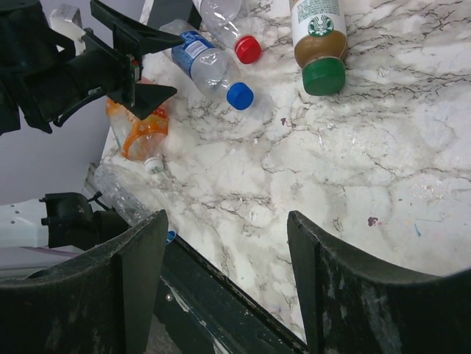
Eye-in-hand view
<question>Which object is more distant from the gripper's fingertips, the blue-capped bottle or the blue cap at x=239, y=97?</question>
<answer>The blue-capped bottle</answer>
<question>is the red cap at x=247, y=48 on the right or left of the robot hand in this shot?</question>
<answer>Right</answer>
